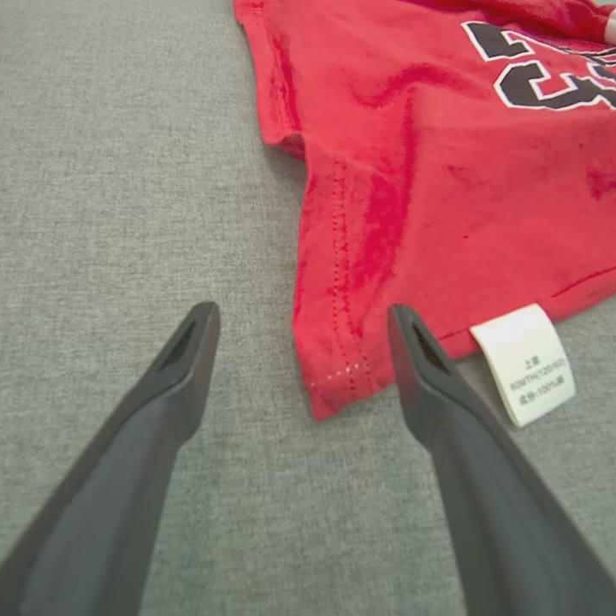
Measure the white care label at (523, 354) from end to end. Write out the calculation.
True span ≈ 3.2 cm
Edge pixels: (506, 315), (549, 411)
Span in the image = √((549 - 506)² + (411 - 315)²) = 105 px
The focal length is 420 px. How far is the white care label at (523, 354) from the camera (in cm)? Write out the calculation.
Depth = focal length · true span / span in the image = 420 · 3.2 / 105 = 12.8 cm
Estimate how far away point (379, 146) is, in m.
0.179
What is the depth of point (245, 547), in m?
0.101
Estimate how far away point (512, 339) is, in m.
0.127
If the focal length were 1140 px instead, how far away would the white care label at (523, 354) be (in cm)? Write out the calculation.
Depth = focal length · true span / span in the image = 1140 · 3.2 / 105 = 34.7 cm
